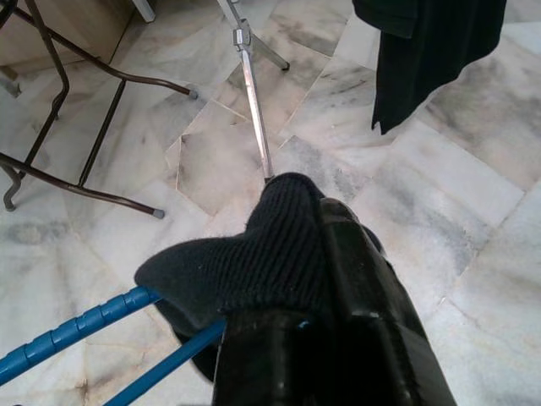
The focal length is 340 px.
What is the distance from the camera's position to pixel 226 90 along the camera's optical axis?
113.0 centimetres

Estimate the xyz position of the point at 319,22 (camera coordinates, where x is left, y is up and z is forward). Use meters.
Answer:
(-0.173, 0.616, 1.181)

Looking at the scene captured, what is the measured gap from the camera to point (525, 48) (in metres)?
0.910

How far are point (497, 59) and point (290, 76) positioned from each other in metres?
0.577

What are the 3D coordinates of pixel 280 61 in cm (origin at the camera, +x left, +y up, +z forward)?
(-3.1, 42.7, 105.2)

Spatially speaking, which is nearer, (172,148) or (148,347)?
(148,347)

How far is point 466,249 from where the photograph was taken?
2.341 ft

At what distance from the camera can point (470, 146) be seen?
0.819 meters

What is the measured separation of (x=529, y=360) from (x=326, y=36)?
102.2cm

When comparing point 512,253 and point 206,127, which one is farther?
point 206,127

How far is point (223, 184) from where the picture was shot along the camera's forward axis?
948 millimetres

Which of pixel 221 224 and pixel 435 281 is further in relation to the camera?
pixel 221 224

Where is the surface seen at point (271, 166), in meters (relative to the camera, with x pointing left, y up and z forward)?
(-0.004, 0.091, 0.937)

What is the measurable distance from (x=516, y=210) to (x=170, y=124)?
0.984 m

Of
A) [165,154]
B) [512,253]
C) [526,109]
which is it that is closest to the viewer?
[512,253]

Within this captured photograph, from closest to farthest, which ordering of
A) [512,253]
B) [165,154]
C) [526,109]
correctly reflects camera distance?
1. [512,253]
2. [526,109]
3. [165,154]

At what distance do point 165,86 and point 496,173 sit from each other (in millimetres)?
975

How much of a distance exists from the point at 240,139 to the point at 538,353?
32.69 inches

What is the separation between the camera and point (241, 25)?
2.489 feet

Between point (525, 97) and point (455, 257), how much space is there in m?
0.468

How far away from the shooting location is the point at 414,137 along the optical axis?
86.9 cm

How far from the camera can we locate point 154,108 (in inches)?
46.77

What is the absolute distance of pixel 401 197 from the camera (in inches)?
31.56
